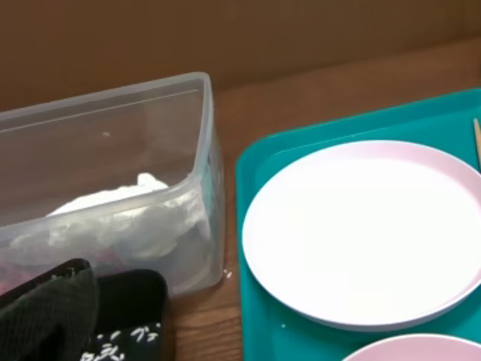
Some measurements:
To be in line with the small pinkish-white round plate at pixel 375,227, the fingertips should slide 5 cm to the right.
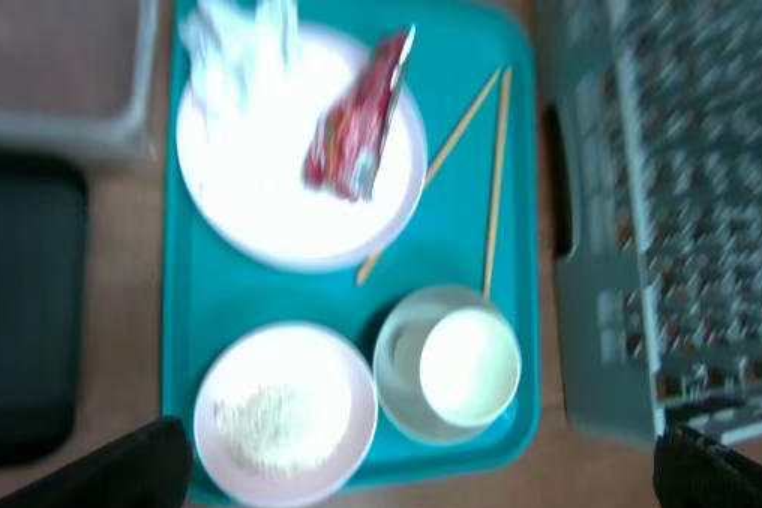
To be in line with the small pinkish-white round plate at pixel 288,349, the fingertips should slide 10 cm to the left.
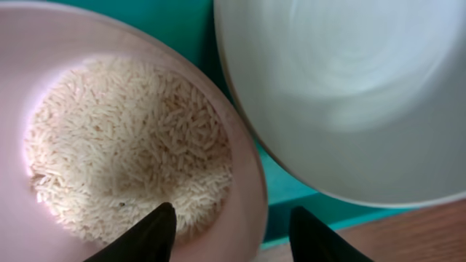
To be in line with the bowl at pixel 54,35, the fingertips should slide 5 cm to the left.
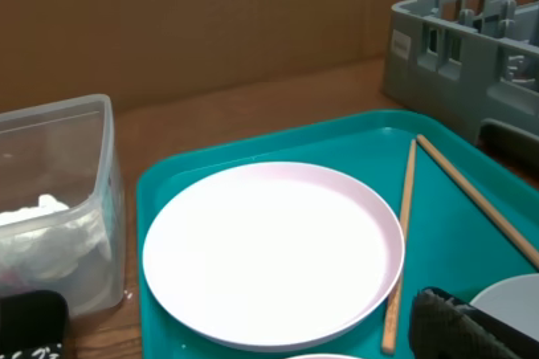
To be in line with the small pinkish-white round plate at pixel 274,245, the fingertips should slide 5 cm to the right.
